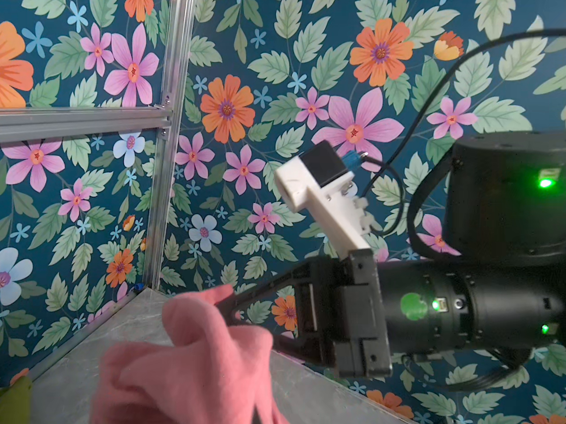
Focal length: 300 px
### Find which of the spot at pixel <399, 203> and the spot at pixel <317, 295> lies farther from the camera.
The spot at pixel <399, 203> lies farther out.

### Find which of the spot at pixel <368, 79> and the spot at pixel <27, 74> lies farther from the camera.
The spot at pixel <368, 79> lies farther out.

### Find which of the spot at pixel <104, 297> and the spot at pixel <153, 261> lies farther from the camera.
The spot at pixel <153, 261> lies farther out.

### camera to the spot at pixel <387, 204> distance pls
I'd estimate 58.5 cm.

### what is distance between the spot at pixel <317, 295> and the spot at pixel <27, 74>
About 41.6 cm, straight-line.

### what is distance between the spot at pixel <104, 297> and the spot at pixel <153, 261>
~15.1 cm

